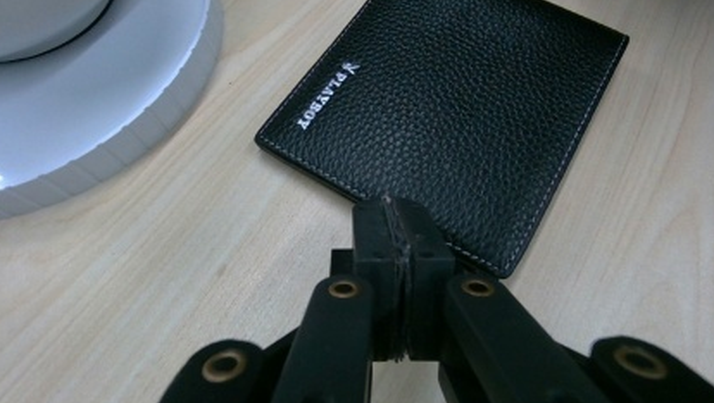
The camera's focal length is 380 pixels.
As far as I can tell, pixel (333, 200) is 13.5 cm from the camera.
The image puts pixel (83, 378) at a depth of 11.1 cm.
From the camera's viewpoint, the closer of pixel (276, 288) and pixel (699, 148) is pixel (276, 288).
The estimated depth of pixel (521, 290) from the camera is 12.2 cm.
The camera sees pixel (252, 288) at a depth of 12.2 cm.
